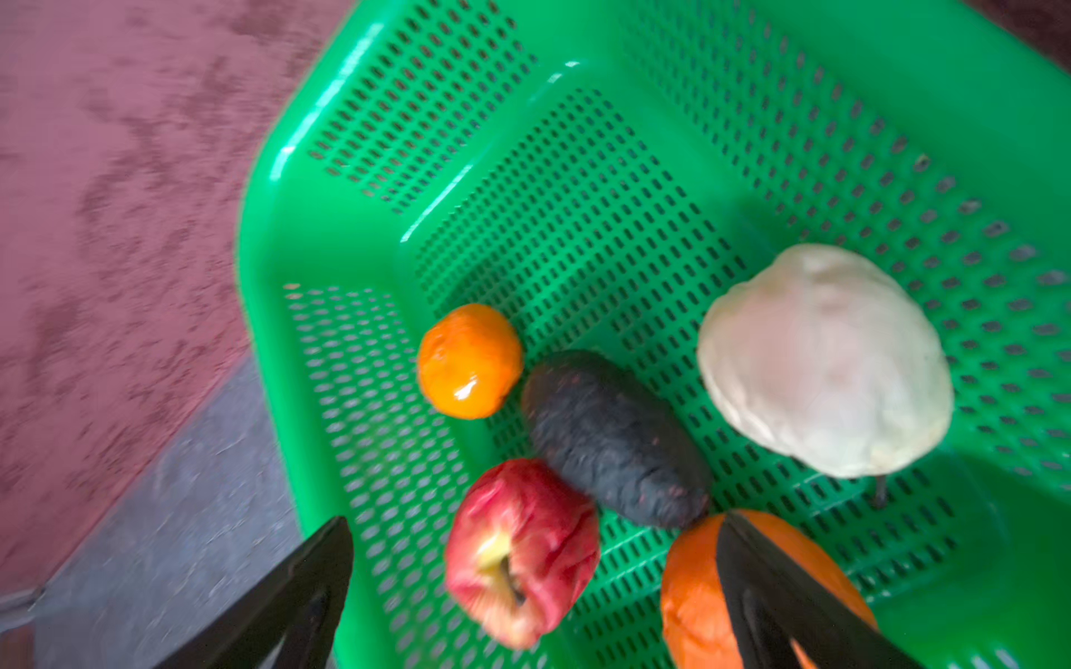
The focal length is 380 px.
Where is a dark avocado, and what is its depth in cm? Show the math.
Position in the image: (611, 437)
Opposite edges: (579, 491), (656, 397)
Size in pixels = √((656 - 579)² + (491 - 397)²) = 122 px
True size ≈ 5.0 cm
Depth = focal length · true size / size in pixels = 380 · 5.0 / 122 = 15.6 cm
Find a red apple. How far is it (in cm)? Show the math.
Position in the image: (522, 547)
Opposite edges: (460, 505), (578, 596)
Size in pixels = √((578 - 460)² + (596 - 505)²) = 149 px
True size ≈ 6.0 cm
Depth = focal length · true size / size in pixels = 380 · 6.0 / 149 = 15.3 cm
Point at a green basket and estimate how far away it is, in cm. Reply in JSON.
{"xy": [559, 161], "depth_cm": 23.0}
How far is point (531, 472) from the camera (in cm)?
17.2
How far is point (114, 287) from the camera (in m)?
0.281
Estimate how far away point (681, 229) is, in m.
0.195
